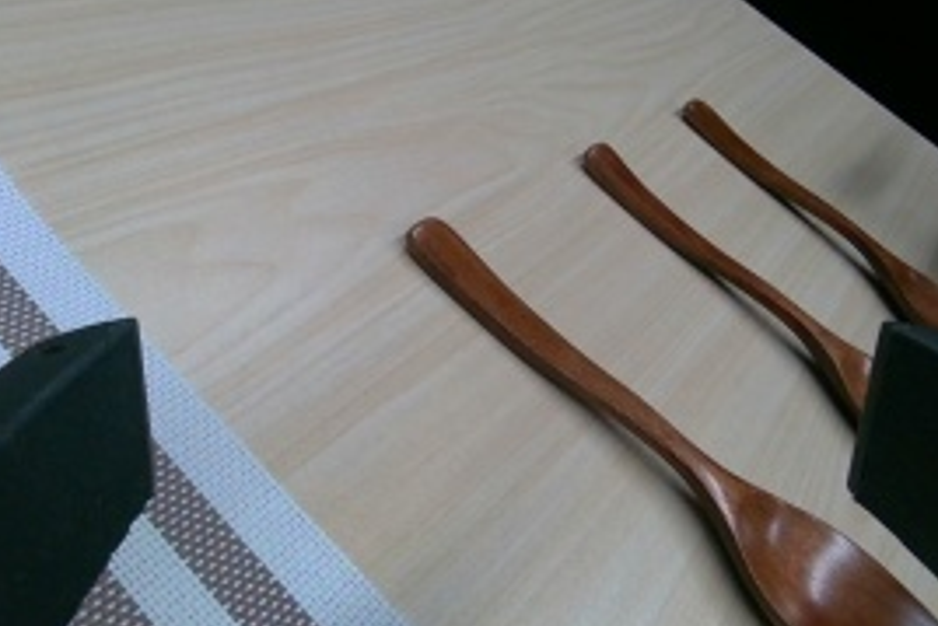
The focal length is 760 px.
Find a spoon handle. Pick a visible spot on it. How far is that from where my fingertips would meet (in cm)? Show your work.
Where the fingertips would meet: at (499, 348), depth ≈ 11.4 cm
Spoon handle: at (456, 271), depth ≈ 22.3 cm
Ahead = object depth - fingertip depth = 22.3 - 11.4 = 10.9 cm
Right of the fingertips ≈ -0.3 cm
Down from the fingertips ≈ -1.5 cm
Straight-line distance = sqrt(ahead^2 + right^2 + down^2) = sqrt(10.9^2 + (-0.3)^2 + (-1.5)^2) = 11.0 cm
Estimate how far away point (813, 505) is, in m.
0.228
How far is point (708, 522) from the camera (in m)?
0.207
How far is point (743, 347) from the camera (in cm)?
26.5
